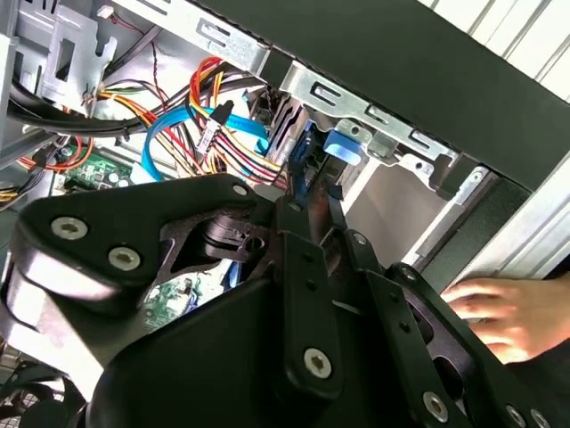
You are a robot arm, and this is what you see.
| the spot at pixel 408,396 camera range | 0.066 m |
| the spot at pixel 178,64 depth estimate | 0.283 m |
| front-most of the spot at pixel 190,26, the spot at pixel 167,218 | The spot at pixel 167,218 |
